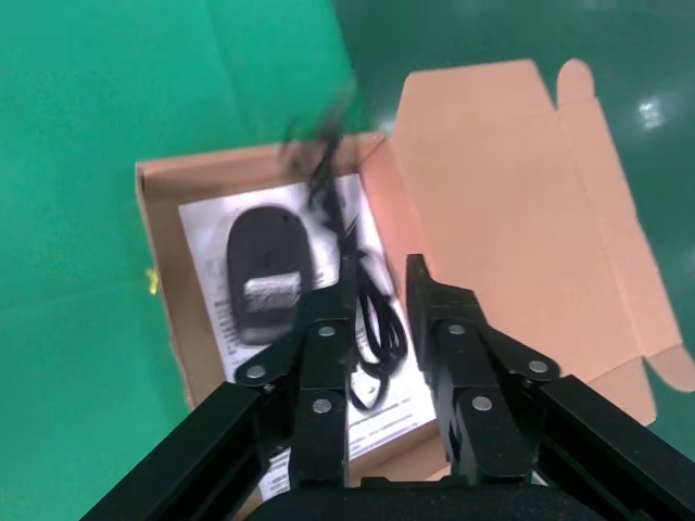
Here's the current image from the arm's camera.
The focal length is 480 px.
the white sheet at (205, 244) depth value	332 millimeters
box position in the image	(176, 261)
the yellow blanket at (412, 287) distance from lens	No yellow blanket in view
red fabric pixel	Can't see any red fabric
